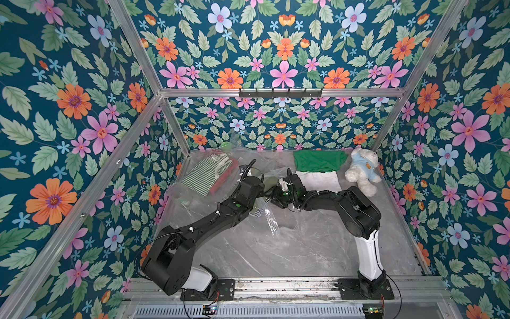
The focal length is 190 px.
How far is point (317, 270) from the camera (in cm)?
80.3
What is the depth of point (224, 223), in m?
0.565
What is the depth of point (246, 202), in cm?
65.9
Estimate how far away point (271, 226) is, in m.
0.790
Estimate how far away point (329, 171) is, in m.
1.108
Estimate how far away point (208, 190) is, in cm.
99.6
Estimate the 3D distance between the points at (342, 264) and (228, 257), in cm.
48.3
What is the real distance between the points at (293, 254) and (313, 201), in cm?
27.3
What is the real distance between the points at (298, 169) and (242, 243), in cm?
49.2
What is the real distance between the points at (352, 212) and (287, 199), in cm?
34.6
